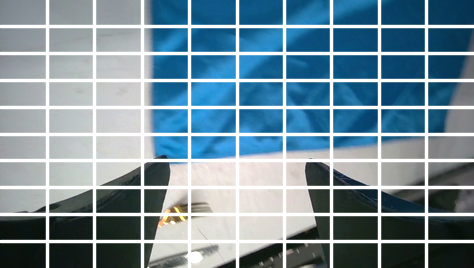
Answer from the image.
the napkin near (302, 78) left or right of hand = right
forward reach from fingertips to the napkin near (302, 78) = 15.8 cm
